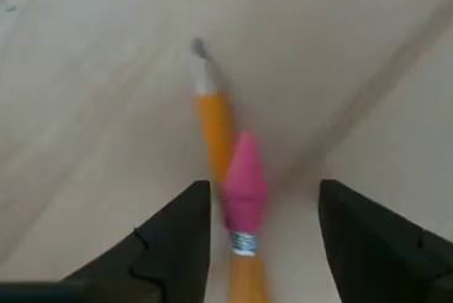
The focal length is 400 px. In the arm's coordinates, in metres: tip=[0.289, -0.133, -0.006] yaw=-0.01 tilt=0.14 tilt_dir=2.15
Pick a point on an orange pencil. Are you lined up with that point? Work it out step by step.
Orange pencil: pixel (247, 275)
Going straight down, the gripper lands at: (267, 200)
Gap right in the image ≈ -0.006 m
Gap up in the image ≈ -0.022 m
Image right, in the arm's axes = (cos(yaw), sin(yaw)) = (cos(-0.01), sin(-0.01)) = (1.000, -0.010)
Image up, in the arm's axes = (-sin(yaw), cos(yaw)) = (0.010, 1.000)
Move = gap right * image right + gap up * image up = -0.006 * (1.000, -0.010) + (-0.022) * (0.010, 1.000) = (-0.006, -0.022) m
Goal = tip + move = (0.289, -0.133) + (-0.006, -0.022) = (0.283, -0.155) m
Length of the move = sqrt((-0.006)^2 + (-0.022)^2) = 0.023 m
Lined up (within 0.02 m)? 0.023 >= 0.02, so no
